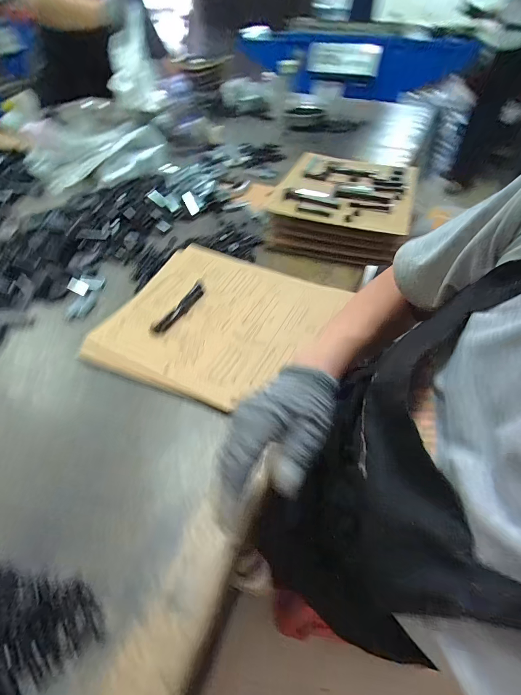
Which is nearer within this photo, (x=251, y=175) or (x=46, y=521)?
(x=46, y=521)

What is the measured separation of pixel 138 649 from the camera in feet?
0.940

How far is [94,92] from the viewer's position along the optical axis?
1605 mm

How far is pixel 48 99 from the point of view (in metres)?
1.742

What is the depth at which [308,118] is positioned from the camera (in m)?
1.484

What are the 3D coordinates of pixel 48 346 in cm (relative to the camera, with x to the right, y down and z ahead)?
(-35.1, -0.2, 53.5)

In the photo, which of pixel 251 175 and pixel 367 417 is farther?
pixel 251 175

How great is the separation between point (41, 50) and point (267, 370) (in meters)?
2.011

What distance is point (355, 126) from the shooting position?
1663 mm

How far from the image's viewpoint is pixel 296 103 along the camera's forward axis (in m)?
1.614

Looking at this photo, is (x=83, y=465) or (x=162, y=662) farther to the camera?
(x=83, y=465)

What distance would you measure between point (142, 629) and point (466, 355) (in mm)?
362

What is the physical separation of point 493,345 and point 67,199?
1162 millimetres

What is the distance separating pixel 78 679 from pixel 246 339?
0.409 metres

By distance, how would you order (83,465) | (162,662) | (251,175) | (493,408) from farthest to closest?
(251,175), (83,465), (162,662), (493,408)

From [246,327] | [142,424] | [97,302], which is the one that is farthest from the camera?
[97,302]

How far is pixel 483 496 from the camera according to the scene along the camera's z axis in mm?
194

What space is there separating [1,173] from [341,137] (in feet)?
4.622

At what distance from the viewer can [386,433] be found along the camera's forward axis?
0.892ft

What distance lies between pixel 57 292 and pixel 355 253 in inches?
24.08

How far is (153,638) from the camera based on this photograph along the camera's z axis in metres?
0.291

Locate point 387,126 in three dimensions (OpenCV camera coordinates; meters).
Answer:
(0.720, -1.250, 1.827)

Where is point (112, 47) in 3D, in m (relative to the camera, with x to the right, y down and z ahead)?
(-0.541, -1.100, 1.185)
